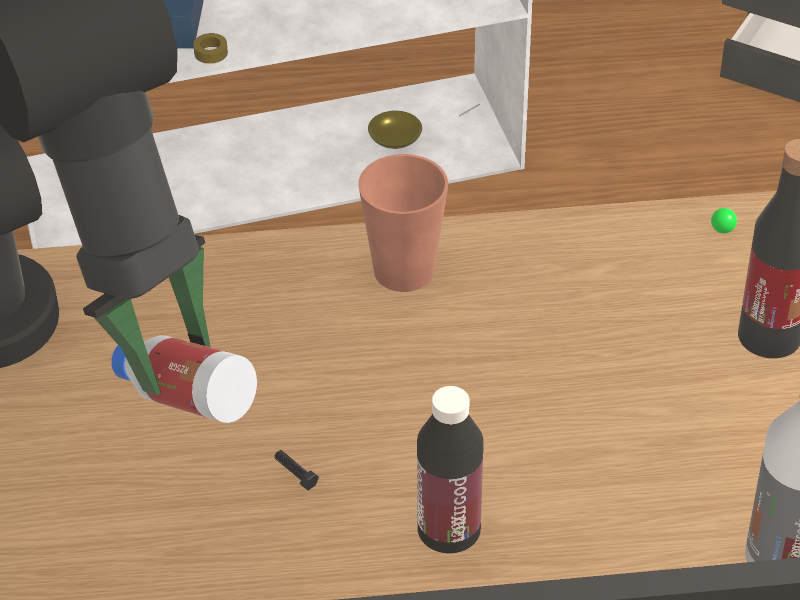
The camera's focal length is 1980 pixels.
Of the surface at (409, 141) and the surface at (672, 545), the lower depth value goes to the surface at (672, 545).
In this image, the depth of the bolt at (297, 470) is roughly 1.75 m.
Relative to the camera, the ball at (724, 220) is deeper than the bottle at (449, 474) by 0.34 m.
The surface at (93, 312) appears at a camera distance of 1.37 m.
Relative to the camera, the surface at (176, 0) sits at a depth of 3.04 m.
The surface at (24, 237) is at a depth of 3.23 m.
